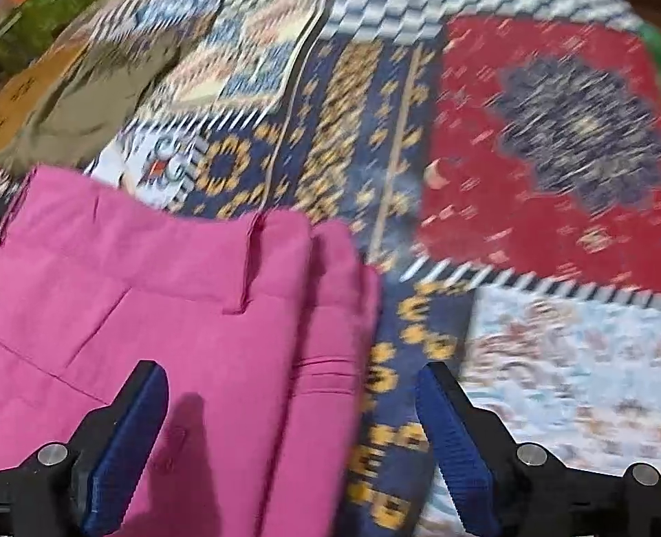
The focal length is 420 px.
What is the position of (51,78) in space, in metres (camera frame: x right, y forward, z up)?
(-0.554, 0.659, 0.389)

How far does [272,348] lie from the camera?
5.40 inches

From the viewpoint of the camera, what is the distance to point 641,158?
0.612ft

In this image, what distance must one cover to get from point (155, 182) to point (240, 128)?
0.235 feet

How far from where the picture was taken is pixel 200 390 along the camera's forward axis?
12.7 cm

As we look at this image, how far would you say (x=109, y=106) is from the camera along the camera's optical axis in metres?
0.373

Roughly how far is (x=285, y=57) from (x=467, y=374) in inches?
9.02

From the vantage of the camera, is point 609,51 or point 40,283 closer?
point 40,283

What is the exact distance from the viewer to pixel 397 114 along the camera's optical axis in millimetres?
223

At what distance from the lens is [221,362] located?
13.4cm

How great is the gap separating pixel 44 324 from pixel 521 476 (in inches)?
6.73

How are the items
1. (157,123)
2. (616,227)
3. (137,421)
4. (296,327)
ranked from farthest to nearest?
(157,123) → (616,227) → (296,327) → (137,421)

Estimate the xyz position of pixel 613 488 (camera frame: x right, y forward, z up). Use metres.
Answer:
(0.059, 0.063, -0.044)

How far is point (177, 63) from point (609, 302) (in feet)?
1.439

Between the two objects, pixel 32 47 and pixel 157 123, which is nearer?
pixel 157 123

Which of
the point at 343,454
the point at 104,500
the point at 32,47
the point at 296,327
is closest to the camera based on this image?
the point at 104,500

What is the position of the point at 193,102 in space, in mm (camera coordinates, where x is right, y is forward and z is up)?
(-99, 285, 122)

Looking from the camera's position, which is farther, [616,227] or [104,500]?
[616,227]

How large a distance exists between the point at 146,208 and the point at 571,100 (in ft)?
0.794

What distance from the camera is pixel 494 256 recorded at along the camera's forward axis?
185 mm

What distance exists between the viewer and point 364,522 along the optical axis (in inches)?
5.01

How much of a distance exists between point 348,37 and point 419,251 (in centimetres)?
16.8

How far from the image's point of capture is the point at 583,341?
0.153m
